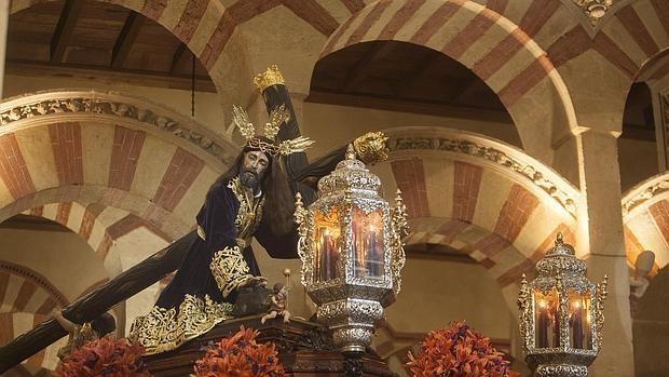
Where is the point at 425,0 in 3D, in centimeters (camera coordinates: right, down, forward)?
(55, -114, 784)

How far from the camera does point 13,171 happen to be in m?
6.96

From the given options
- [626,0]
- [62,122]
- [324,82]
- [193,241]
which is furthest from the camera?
[324,82]

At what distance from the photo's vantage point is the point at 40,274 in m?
10.7

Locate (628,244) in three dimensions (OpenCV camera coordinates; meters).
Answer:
(1.88, 0.36, 8.27)

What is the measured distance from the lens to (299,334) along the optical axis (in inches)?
184

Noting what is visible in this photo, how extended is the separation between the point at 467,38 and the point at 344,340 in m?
4.06

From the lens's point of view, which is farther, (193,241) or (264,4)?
(264,4)

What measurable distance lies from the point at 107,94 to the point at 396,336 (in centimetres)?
488

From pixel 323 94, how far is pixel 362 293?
5.43 m

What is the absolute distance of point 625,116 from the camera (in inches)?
423

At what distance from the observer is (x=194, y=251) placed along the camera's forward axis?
17.3 feet

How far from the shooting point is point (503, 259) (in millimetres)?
8562

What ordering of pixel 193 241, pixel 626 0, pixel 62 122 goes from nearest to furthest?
pixel 193 241, pixel 62 122, pixel 626 0

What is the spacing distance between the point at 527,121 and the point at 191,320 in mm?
3953

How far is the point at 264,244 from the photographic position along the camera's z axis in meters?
5.50

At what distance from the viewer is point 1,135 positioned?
690cm

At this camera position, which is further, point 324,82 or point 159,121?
point 324,82

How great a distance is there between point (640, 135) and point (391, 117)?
2.23 metres

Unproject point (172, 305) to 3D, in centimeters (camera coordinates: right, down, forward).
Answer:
(-65, 46, 515)

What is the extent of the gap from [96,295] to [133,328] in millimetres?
813

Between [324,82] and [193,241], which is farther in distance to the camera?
[324,82]

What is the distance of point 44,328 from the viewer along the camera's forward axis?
6.07 meters
